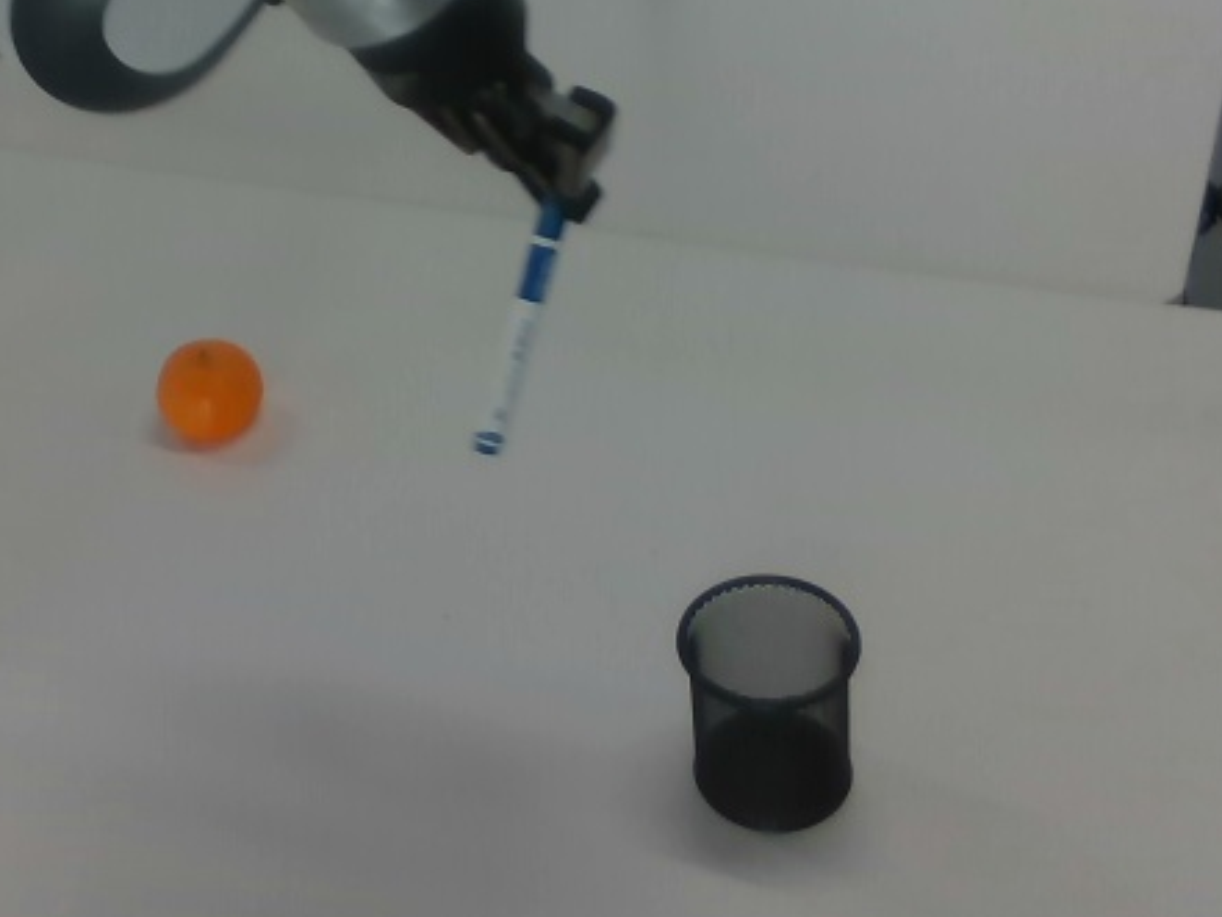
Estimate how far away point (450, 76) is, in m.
0.696
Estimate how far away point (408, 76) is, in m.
0.695
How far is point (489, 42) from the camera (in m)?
0.694
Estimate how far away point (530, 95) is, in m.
0.721
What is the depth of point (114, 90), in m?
0.588
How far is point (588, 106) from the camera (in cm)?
72.1
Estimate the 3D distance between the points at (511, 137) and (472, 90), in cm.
5.1
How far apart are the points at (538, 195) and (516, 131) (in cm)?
7.7
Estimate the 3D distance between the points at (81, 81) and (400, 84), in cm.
16.1
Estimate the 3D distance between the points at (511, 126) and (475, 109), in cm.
2.0
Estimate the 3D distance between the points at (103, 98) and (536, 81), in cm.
20.7
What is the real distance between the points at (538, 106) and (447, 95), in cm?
4.4
